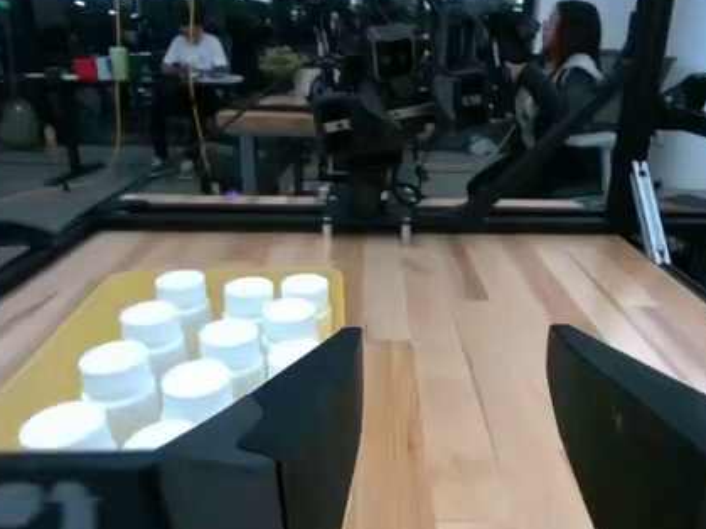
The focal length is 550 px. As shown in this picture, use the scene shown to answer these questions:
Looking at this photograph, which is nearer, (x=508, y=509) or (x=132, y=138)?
(x=508, y=509)

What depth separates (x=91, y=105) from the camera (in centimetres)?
436.4

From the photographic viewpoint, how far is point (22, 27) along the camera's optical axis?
13.427 feet

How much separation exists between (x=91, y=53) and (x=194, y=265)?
13.712 feet

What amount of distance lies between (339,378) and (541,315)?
1.565 feet

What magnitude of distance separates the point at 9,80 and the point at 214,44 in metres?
1.558

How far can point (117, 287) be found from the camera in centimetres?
44.7

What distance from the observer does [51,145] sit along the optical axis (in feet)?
14.499

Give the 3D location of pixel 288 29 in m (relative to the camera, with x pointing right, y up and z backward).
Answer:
(-0.447, 1.678, -3.929)

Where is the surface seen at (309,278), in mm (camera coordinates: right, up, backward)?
(-32, -11, -429)

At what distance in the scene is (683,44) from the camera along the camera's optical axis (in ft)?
12.402

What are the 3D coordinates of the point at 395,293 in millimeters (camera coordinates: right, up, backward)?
(45, -31, -570)

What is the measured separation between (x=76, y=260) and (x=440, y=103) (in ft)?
1.497

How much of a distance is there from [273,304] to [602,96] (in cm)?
54.3

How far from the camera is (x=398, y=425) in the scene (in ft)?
1.228

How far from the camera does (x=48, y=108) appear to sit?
4.316 metres

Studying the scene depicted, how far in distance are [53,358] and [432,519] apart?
0.247 metres

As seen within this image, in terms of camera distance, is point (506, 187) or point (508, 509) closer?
point (508, 509)

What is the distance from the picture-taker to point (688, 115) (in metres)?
0.873

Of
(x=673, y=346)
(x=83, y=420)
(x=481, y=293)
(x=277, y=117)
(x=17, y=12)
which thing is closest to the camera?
(x=83, y=420)

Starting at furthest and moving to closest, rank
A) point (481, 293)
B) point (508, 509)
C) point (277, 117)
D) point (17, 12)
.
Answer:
point (17, 12), point (277, 117), point (481, 293), point (508, 509)

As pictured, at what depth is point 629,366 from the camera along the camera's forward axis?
0.264 feet
